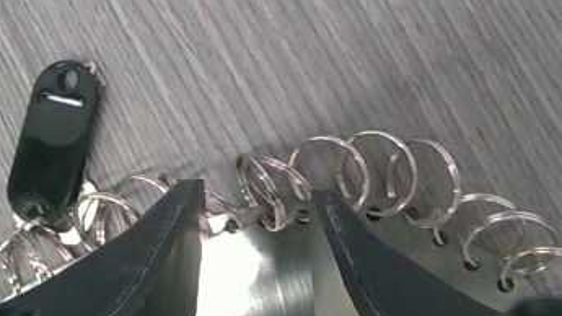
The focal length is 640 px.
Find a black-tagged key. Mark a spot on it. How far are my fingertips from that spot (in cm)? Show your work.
Where the fingertips would meet: pixel (252, 203), depth ≈ 14.9 cm
Black-tagged key: pixel (49, 137), depth ≈ 18.4 cm
Forward = object depth − fingertip depth = 18.4 − 14.9 = 3.5 cm
Right of the fingertips ≈ -5.9 cm
Down from the fingertips ≈ -1.5 cm
Straight-line distance = √(forward² + right² + down²) = √(3.5² + (-5.9)² + (-1.5)²) = 7.0 cm
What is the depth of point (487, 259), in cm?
16.4
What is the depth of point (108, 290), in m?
0.084
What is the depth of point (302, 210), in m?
0.174
